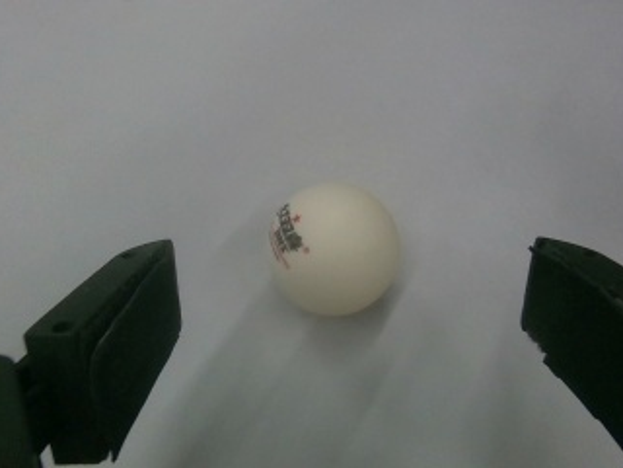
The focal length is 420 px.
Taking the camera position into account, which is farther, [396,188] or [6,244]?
[396,188]

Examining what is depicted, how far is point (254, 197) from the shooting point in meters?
0.164

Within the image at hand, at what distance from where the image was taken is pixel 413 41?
0.768ft

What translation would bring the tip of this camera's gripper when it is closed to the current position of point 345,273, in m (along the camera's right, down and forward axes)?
(0.000, 0.003, 0.000)

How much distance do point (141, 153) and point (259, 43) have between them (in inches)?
3.63

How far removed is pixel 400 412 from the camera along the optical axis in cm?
12.5

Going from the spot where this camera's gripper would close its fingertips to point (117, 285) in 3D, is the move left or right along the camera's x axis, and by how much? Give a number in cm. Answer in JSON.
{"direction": "left", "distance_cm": 4.0}

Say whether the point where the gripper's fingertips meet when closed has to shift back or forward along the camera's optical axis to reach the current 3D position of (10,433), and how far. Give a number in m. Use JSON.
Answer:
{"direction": "back", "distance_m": 0.067}

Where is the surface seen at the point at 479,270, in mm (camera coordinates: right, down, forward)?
(62, 13, 155)

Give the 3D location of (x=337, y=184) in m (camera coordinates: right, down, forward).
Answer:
(0.008, -0.015, 0.124)

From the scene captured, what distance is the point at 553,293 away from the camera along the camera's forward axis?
78 millimetres

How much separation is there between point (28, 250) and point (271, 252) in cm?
8.8

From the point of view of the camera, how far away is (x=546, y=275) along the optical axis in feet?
0.260

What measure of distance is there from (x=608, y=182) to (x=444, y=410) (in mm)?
134

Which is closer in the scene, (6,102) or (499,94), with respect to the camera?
(6,102)

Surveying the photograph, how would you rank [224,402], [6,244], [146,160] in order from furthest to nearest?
[146,160]
[6,244]
[224,402]

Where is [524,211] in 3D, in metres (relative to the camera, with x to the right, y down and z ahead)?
(0.087, -0.009, 0.173)

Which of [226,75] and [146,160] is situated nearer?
[146,160]

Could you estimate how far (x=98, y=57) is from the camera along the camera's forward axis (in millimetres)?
202

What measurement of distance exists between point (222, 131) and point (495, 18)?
7.44 inches

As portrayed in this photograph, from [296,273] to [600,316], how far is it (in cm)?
6.9

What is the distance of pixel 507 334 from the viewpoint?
0.465 feet

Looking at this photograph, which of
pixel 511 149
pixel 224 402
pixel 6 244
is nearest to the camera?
pixel 224 402

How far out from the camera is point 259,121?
0.187m

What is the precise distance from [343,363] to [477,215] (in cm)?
8.3

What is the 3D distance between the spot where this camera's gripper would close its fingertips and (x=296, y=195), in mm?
24

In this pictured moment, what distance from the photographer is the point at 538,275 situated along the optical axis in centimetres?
8.1
